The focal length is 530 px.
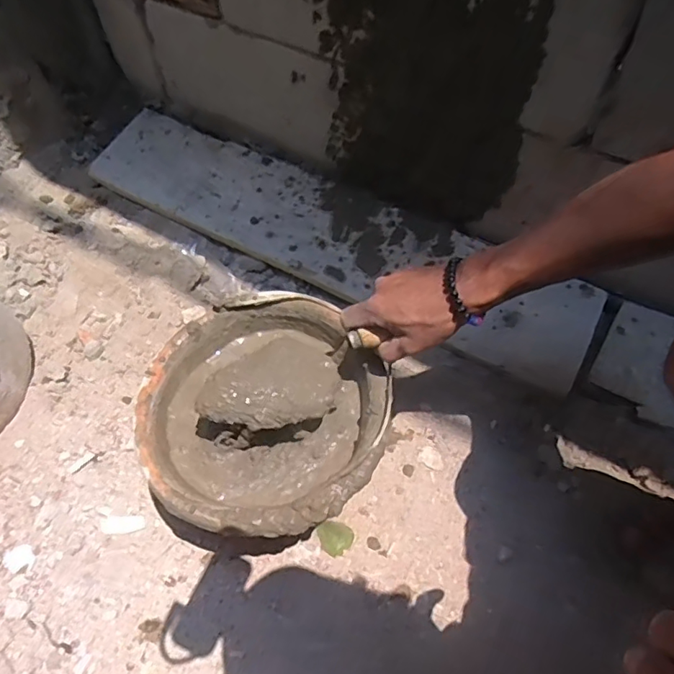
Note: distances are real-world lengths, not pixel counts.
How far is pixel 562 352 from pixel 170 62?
2.515ft

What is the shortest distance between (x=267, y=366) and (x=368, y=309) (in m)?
0.113

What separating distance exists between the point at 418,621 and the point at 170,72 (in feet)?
2.951

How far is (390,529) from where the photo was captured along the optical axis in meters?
0.614

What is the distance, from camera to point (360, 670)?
53.9cm

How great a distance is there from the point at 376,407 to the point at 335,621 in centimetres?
24.0

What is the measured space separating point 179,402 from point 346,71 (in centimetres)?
48.6

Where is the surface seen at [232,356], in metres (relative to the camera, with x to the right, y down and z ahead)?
(-0.118, 0.022, 0.597)

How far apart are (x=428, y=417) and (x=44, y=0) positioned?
858 millimetres

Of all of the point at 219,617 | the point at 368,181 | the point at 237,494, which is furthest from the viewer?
the point at 368,181

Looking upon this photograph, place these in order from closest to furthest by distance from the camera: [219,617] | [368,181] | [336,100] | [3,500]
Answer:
[219,617] < [3,500] < [336,100] < [368,181]

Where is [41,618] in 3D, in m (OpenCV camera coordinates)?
(-0.324, 0.309, 0.582)

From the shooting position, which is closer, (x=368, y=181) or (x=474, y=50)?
(x=474, y=50)

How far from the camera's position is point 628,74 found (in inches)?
20.75

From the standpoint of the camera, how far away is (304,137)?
84.6cm

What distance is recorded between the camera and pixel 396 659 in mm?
543

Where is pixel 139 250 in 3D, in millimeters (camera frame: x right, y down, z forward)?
(-314, -138, 842)

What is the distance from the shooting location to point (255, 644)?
55.2 cm

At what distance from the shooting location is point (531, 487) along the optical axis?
0.630 m

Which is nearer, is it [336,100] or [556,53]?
[556,53]

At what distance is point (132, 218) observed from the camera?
89.5cm

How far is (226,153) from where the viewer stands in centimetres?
90.9

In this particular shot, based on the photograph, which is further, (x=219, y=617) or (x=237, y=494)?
(x=219, y=617)
